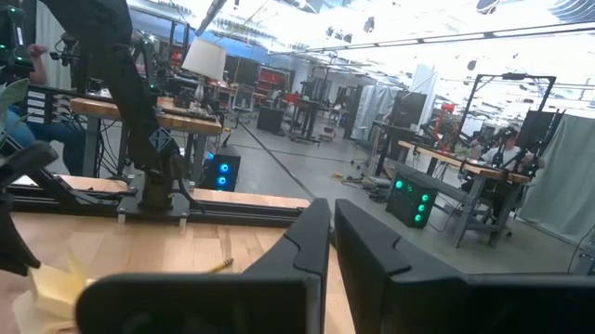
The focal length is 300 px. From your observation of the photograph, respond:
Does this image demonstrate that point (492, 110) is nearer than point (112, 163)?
No

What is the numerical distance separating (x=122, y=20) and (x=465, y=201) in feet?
10.62

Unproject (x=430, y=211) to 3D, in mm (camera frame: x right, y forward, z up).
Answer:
(1421, 3207, -508)

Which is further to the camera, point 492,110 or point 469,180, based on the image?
point 492,110

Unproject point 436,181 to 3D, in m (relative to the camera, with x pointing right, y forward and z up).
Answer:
(1.502, 3.255, -0.194)

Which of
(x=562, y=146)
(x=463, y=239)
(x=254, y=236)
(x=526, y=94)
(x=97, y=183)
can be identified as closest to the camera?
(x=254, y=236)

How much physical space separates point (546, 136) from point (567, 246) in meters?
1.39

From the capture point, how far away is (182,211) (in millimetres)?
598

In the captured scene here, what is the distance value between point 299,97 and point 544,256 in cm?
395.8

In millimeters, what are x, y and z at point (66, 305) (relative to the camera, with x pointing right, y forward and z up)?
(-243, 316, -150)

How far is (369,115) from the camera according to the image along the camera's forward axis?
520.2 cm

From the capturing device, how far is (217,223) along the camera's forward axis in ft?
2.07

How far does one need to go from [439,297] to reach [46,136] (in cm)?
207.2

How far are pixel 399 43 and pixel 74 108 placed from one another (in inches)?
181.59

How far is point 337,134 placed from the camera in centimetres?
548.3

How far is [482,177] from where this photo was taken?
112.96 inches

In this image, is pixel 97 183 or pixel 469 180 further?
pixel 469 180

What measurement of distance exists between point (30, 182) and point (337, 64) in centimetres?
516.7

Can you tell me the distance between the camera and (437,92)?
169.74 inches

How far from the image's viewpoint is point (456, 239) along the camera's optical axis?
2963 mm

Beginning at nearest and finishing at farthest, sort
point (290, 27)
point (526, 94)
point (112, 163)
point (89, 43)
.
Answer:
point (89, 43)
point (112, 163)
point (526, 94)
point (290, 27)

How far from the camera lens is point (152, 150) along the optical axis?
52.5 centimetres

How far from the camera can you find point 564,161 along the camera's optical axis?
370.3 centimetres
